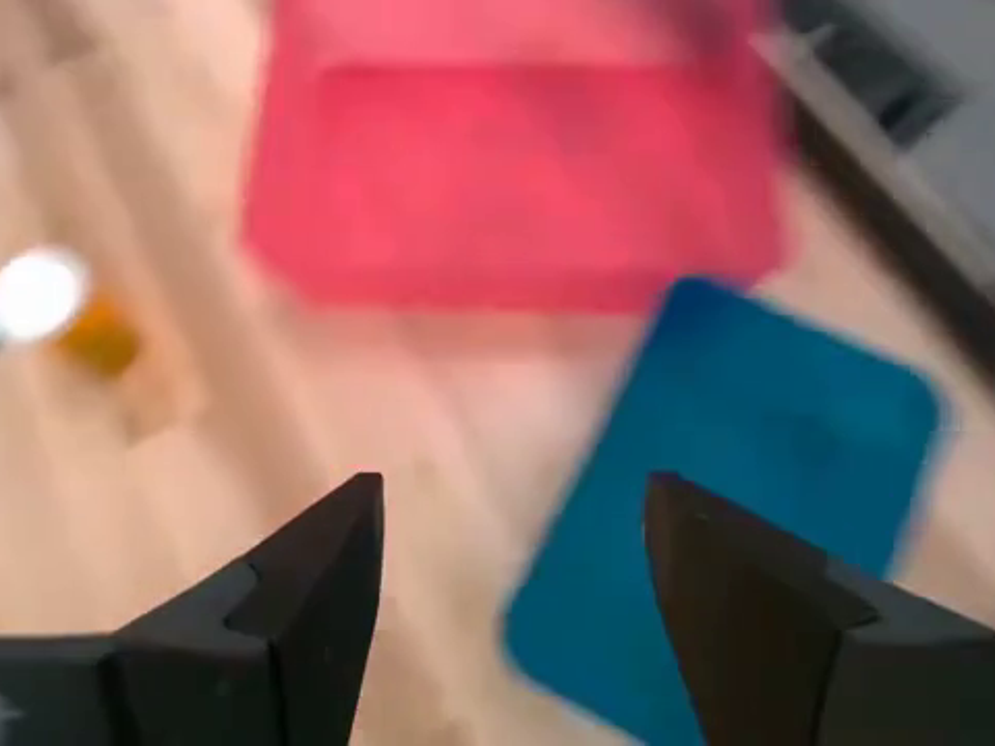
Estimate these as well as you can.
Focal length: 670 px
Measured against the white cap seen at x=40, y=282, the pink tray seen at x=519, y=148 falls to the right in the image.
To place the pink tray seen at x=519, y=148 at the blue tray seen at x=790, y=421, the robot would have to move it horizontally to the right in the image.
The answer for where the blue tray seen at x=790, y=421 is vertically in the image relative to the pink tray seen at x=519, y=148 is down.
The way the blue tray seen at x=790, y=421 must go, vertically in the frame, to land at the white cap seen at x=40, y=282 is up.
